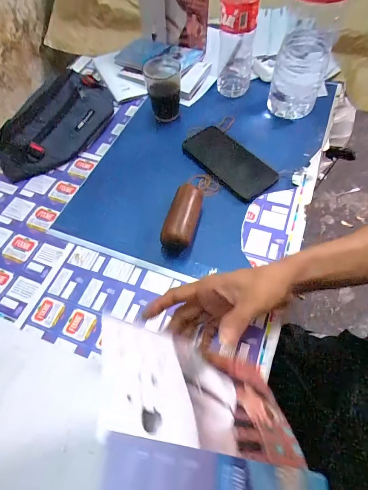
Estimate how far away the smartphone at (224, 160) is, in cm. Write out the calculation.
Edges: (193, 135), (265, 191)
Actual size across the view ≈ 15.3 cm
Apparent size = √((265 - 193)² + (191 - 135)²) = 91 px
Focal length ≈ 300 px
Distance = focal length · actual size / apparent size = 300 · 15.3 / 91 = 50.4 cm
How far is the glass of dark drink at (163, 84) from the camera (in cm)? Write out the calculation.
Edges: (158, 56), (174, 120)
Actual size across the view ≈ 12.2 cm
Apparent size = √((174 - 158)² + (120 - 56)²) = 66 px
Distance = focal length · actual size / apparent size = 300 · 12.2 / 66 = 55.5 cm
